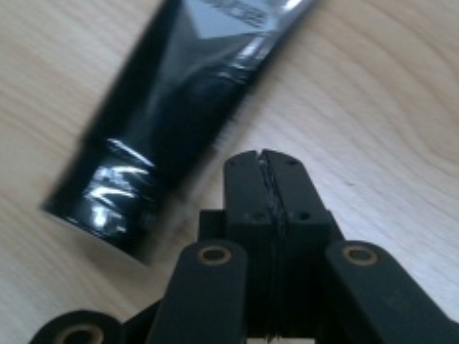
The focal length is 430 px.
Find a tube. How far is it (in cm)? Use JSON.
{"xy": [206, 75], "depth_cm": 13.6}
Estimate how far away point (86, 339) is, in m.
0.057
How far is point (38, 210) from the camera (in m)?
0.152
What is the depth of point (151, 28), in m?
0.141
